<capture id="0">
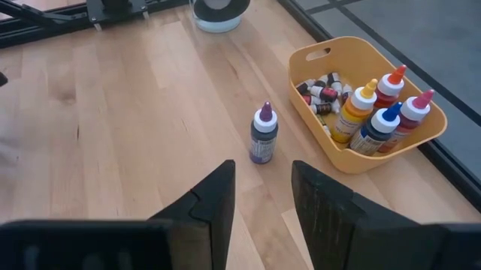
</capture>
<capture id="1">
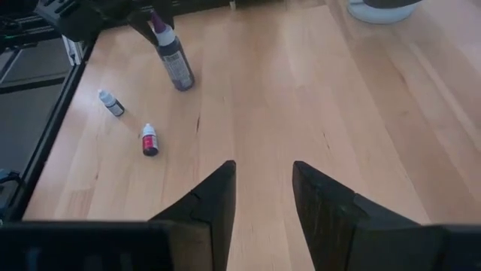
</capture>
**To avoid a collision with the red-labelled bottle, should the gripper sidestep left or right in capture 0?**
left

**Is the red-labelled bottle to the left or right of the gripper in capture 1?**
left

